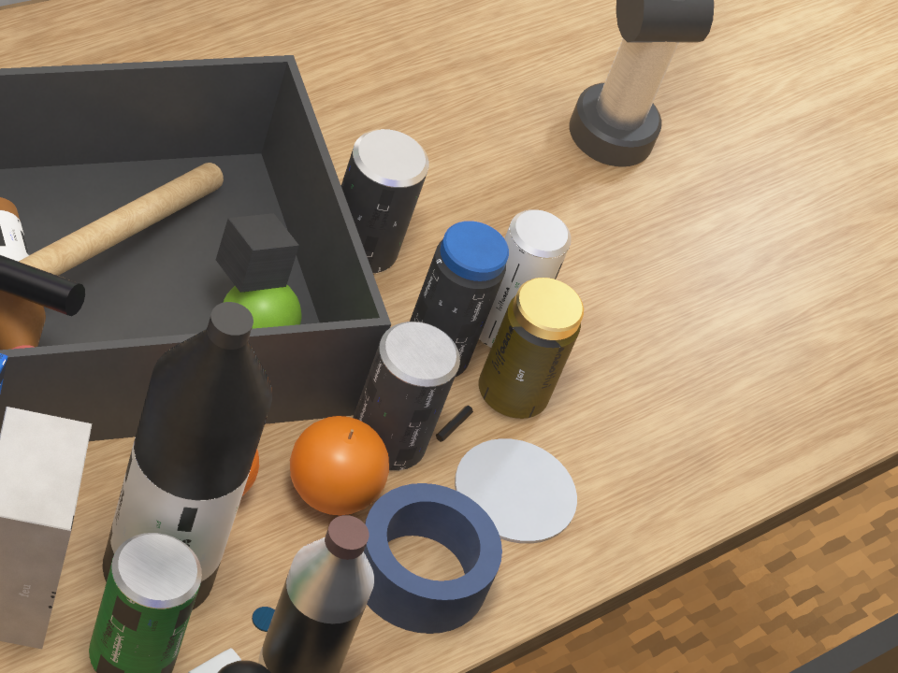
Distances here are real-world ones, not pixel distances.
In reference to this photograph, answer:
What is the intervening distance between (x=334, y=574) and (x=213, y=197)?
0.516 m

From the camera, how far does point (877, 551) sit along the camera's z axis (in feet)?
11.227

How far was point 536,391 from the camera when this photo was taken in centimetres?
229.6

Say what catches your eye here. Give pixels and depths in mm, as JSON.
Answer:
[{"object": "bottle", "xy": [195, 442], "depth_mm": 1948}]

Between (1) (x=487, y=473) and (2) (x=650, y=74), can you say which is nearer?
(1) (x=487, y=473)

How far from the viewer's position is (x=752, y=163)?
2601 mm

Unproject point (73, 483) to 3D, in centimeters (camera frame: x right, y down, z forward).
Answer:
(-27.0, 10.6, 198.0)

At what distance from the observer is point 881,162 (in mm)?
2647

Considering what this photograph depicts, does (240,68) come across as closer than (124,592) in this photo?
No

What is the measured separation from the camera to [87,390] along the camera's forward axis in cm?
214.8

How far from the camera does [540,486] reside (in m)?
2.284

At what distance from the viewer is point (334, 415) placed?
2279mm

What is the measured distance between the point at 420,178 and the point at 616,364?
0.247 metres

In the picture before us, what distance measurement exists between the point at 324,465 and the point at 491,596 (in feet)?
0.572

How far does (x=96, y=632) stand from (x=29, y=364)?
215 millimetres

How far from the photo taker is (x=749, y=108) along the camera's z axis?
2.649 metres

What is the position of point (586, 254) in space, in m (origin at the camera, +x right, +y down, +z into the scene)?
(0.123, -0.074, 2.471)

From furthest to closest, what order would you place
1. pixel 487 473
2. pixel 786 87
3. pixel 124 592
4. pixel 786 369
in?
1. pixel 786 87
2. pixel 786 369
3. pixel 487 473
4. pixel 124 592
